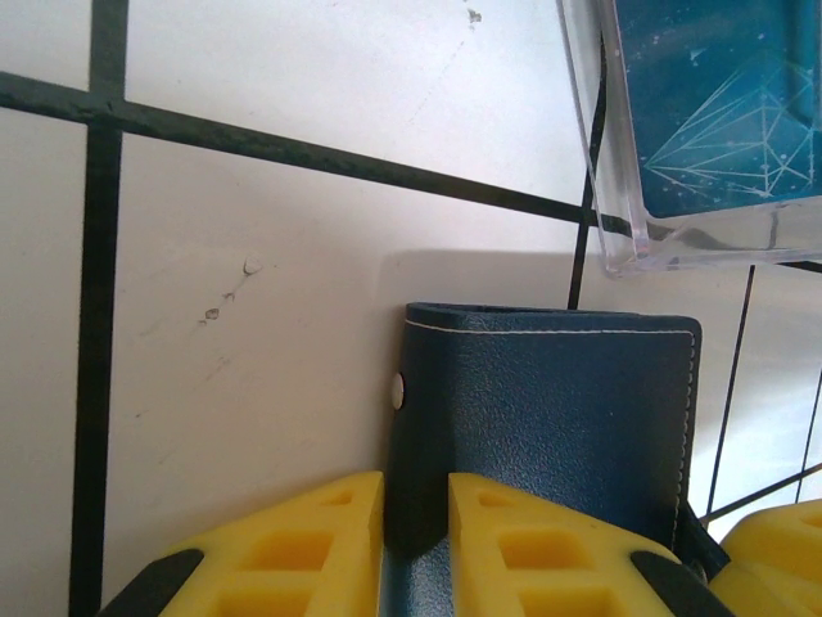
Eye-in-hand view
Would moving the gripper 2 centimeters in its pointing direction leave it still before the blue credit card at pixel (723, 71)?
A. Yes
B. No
A
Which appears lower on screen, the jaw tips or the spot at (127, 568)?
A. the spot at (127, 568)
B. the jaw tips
A
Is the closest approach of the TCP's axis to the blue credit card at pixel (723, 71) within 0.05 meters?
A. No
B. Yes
A
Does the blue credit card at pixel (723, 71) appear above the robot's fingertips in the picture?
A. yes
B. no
A
